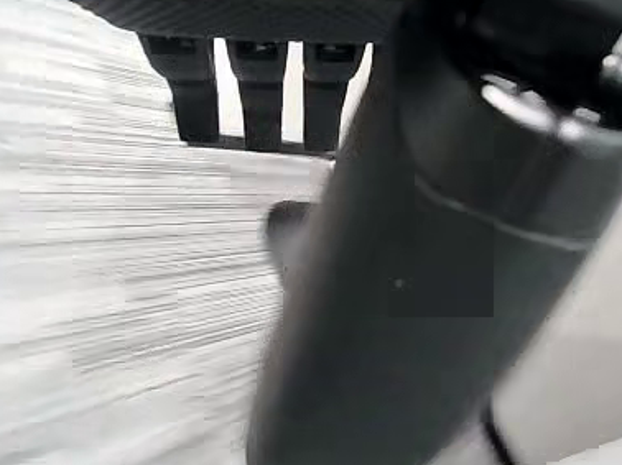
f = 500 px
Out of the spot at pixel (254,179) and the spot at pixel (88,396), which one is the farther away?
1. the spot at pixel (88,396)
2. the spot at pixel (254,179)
2

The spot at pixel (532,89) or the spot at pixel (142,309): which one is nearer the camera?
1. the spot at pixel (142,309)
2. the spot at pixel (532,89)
2

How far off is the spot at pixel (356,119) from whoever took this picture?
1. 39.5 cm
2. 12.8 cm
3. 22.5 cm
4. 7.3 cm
4

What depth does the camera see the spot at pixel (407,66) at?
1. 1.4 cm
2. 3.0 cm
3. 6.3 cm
3

